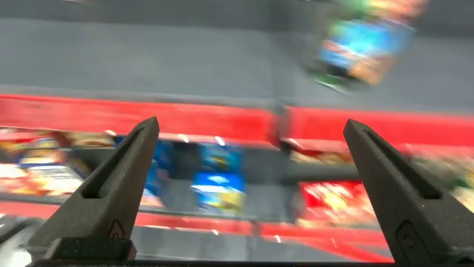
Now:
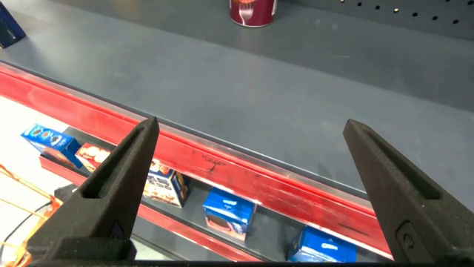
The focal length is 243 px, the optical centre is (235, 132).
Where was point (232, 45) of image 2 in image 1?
[63, 18]
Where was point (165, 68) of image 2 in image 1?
out of view
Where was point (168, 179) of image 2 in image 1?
[64, 167]
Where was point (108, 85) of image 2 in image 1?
out of view
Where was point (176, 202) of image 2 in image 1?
hidden
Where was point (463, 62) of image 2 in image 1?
out of view
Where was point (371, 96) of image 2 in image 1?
[182, 33]
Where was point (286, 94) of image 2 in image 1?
[107, 46]
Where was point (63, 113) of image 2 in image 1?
out of view
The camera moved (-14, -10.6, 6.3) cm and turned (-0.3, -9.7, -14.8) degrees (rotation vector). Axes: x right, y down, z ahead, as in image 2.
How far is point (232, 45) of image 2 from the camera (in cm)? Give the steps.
Match in image 1: (63, 18)
Lens distortion: small
Corrected for the turn = (63, 18) rotated by (0.3, 9.7, 14.8) degrees = (149, -6)
Disparity in x = 149 - 232 = -83 px
Pixels from centre = 149 - 235 = -86 px
Depth = (focal length * move right - pixels from centre * move ahead) / disparity = (243 * (-14) - (-86) * 6.3) / (-83) = (-3402 - (-541.8)) / (-83) = -2860.2 / (-83) = 34.5 cm
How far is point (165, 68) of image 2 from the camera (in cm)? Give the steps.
Match in image 1: out of view, so can't triangulate
Depth by eye: about 30.4 cm
